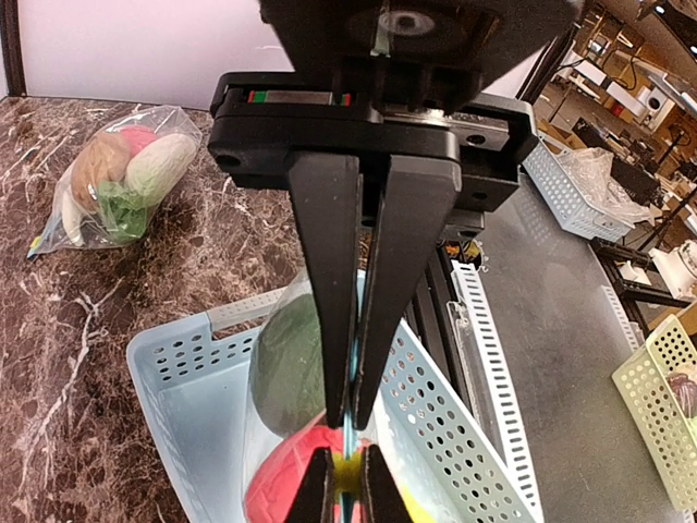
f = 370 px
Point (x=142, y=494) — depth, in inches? 8.8 in
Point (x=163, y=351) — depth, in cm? 24.2 cm
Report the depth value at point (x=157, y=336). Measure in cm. 23.1 cm
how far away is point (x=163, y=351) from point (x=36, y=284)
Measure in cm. 19.5 cm
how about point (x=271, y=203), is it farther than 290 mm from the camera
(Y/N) Y
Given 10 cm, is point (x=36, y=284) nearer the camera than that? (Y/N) N
